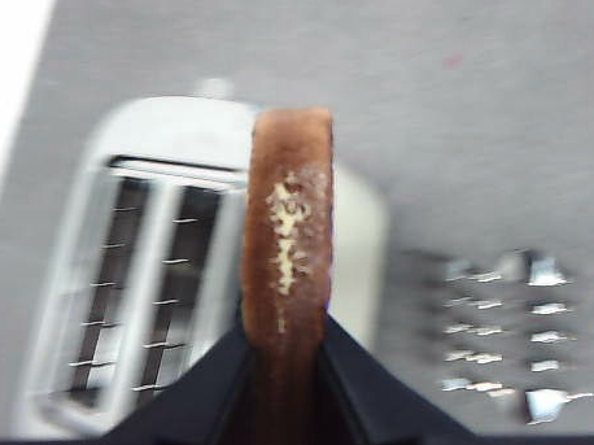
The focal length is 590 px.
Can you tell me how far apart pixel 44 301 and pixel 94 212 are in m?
0.311

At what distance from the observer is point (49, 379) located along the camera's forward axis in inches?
14.32

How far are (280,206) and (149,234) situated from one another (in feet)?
0.862

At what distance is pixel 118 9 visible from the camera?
0.679 meters

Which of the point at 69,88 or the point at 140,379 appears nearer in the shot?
the point at 140,379

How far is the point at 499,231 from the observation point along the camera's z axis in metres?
0.434

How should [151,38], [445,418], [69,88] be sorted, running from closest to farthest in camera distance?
[445,418]
[151,38]
[69,88]

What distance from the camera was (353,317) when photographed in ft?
1.364

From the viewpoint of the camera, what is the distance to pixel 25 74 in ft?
2.383

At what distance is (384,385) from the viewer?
94mm

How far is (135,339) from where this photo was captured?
341 millimetres

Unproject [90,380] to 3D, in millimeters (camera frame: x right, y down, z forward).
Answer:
(-125, 96, 359)

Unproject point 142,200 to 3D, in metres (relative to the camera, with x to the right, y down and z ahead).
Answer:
(-0.101, -0.014, 0.384)

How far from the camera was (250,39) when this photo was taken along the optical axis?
582mm

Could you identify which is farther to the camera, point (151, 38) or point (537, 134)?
point (151, 38)

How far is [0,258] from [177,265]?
0.434 m

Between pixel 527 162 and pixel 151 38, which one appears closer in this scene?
pixel 527 162

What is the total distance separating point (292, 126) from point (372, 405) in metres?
0.051

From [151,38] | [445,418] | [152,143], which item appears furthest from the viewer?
[151,38]

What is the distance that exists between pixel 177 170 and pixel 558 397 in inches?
11.32

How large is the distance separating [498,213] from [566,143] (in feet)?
0.222

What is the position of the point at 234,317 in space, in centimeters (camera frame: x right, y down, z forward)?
(-3.3, 5.0, 31.3)

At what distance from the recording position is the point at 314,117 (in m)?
0.110
